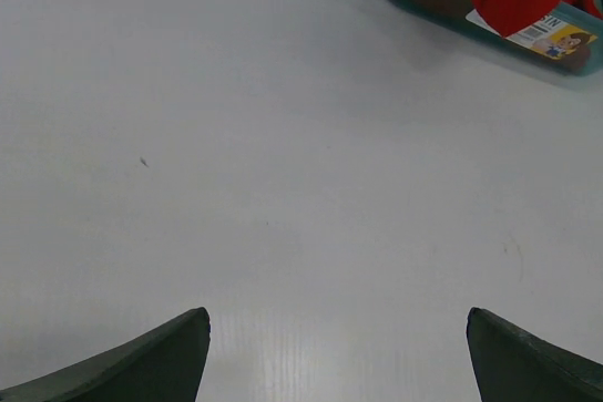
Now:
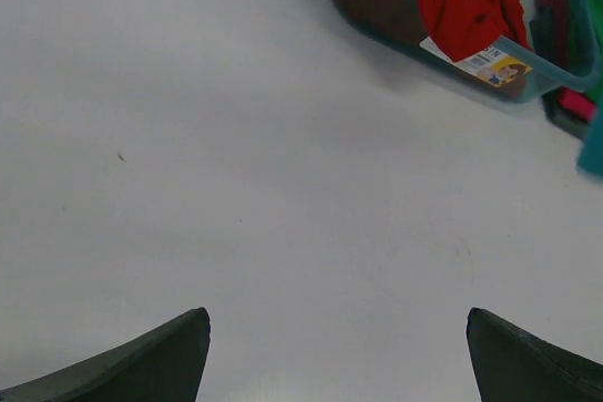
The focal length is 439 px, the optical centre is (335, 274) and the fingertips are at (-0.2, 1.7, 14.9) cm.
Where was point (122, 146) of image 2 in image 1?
[144, 150]
